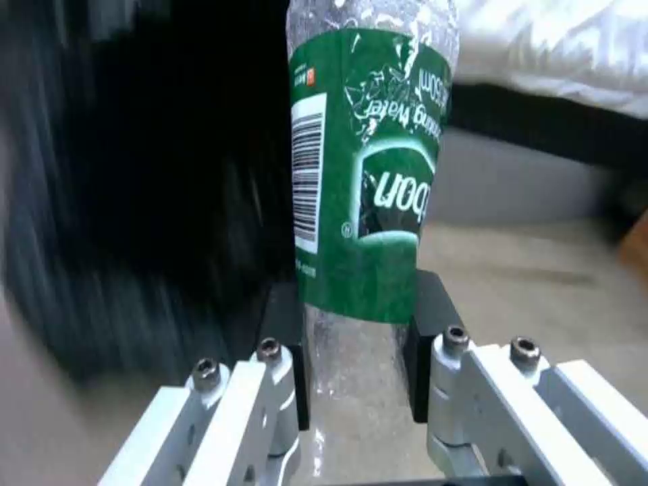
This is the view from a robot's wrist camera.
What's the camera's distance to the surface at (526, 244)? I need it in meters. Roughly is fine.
0.95m
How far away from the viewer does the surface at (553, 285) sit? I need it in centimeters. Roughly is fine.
85cm
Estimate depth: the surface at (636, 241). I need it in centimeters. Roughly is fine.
103cm
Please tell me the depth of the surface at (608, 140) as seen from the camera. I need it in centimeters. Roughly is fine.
92cm
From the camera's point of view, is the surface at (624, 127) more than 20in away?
Yes
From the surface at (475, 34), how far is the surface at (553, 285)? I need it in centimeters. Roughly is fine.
54cm
